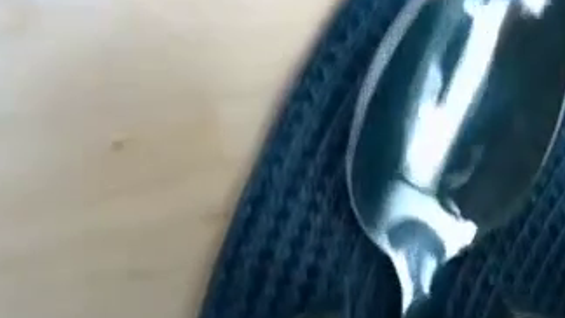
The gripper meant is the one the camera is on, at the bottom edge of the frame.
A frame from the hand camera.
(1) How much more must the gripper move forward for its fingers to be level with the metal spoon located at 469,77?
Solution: 0.8 centimetres
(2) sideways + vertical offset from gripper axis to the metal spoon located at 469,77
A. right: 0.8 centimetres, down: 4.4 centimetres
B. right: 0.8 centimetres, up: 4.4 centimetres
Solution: B
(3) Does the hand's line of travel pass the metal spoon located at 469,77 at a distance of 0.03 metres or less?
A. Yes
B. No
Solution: B
